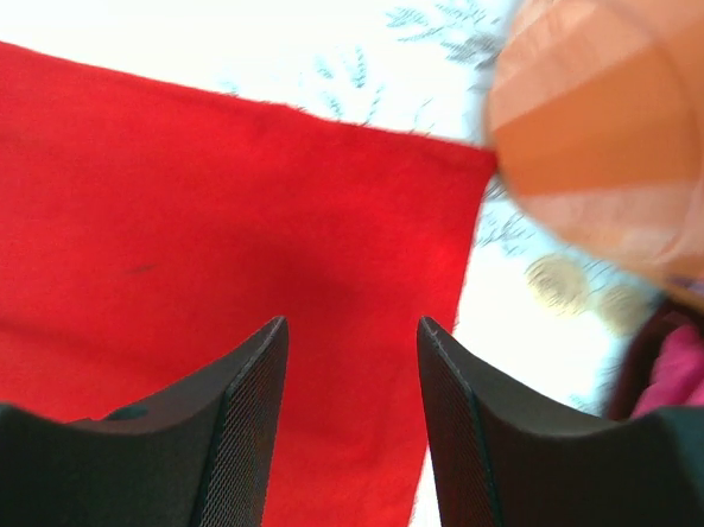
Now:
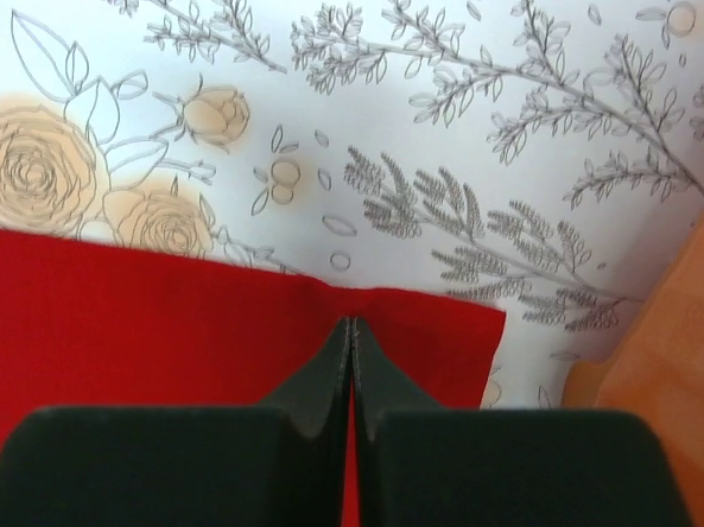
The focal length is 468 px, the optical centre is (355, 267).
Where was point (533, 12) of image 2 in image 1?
out of view
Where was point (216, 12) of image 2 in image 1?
out of view
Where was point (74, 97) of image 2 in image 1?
out of view
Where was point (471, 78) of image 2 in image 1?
out of view
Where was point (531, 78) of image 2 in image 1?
out of view
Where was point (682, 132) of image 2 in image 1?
out of view
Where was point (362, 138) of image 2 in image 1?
out of view
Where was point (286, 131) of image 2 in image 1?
out of view
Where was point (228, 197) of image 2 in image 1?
out of view
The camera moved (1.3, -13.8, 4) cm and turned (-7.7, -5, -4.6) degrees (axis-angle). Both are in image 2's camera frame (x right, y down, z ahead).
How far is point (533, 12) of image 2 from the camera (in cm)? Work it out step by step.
In image 1: out of view, so can't triangulate
Depth by eye ≈ 14.0 cm
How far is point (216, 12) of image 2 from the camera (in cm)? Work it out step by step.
In image 1: out of view, so can't triangulate
Depth by eye ≈ 13.4 cm
